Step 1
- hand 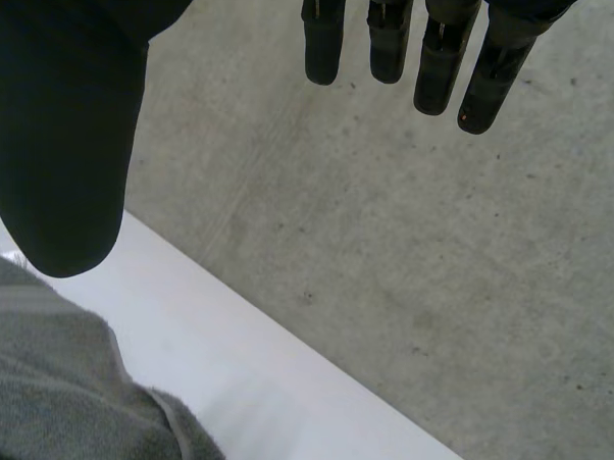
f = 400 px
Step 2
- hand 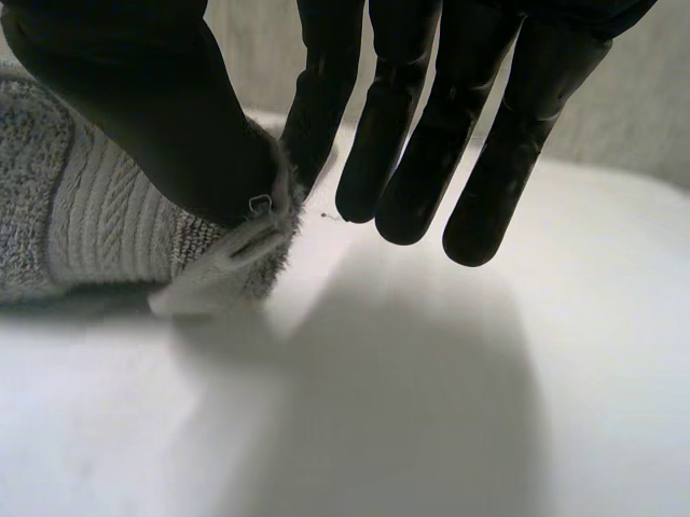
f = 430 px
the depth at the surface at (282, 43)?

It's roughly 61.5 cm from the lens.

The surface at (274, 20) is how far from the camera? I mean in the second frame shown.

Roughly 60.5 cm from the viewpoint.

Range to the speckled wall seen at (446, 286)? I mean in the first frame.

It's about 65.7 cm away.

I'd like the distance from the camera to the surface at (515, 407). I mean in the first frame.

The surface at (515, 407) sits about 64.3 cm away.

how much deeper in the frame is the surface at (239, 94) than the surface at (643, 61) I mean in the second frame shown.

Looks like 13.0 cm.

